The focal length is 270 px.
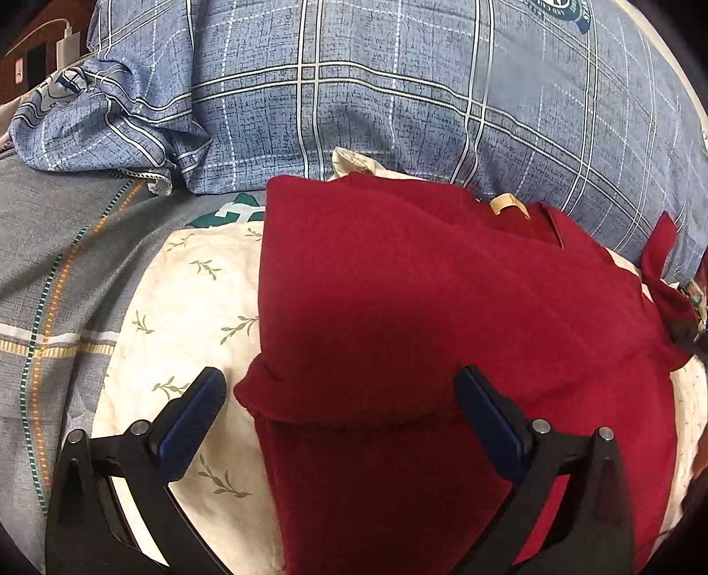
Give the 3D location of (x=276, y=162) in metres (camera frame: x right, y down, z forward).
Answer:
(-0.061, -0.120, 0.234)

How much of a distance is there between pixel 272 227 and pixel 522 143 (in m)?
0.235

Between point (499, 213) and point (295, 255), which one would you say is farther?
point (499, 213)

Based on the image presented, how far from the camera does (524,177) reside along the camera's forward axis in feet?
0.681

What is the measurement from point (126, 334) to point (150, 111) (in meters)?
0.184

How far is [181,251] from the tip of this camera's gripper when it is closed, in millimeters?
135

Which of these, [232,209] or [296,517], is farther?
[232,209]

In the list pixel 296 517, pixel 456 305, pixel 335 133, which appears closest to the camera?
pixel 296 517

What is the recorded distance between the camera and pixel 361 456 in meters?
0.082

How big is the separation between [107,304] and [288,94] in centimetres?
21.5

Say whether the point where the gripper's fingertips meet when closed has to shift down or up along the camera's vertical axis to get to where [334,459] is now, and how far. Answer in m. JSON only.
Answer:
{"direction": "down", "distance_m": 0.025}

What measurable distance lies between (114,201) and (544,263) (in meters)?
0.324

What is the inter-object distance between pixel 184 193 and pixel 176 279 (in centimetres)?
12.2

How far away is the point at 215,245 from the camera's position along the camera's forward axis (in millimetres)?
169

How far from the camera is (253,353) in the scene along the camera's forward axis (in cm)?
12.2

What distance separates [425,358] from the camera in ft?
0.313

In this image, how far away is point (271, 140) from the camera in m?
0.214

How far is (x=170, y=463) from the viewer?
0.056 meters

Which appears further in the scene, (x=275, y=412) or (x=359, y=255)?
(x=359, y=255)

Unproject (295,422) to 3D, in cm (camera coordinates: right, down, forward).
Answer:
(-1.6, 4.8, 8.8)

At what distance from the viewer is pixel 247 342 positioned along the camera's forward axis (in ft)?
0.409

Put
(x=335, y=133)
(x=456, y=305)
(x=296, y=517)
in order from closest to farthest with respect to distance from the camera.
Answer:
1. (x=296, y=517)
2. (x=456, y=305)
3. (x=335, y=133)

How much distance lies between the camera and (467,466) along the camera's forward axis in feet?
0.253

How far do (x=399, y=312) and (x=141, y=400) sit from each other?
13.3cm

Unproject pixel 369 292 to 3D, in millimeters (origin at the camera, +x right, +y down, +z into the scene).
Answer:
(11, 1, 104)

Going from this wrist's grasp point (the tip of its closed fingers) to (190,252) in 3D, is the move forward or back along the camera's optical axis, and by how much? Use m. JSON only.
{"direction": "forward", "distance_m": 0.036}

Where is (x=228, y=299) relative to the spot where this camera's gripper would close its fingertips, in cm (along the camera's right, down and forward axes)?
(-6.1, -2.9, 0.9)
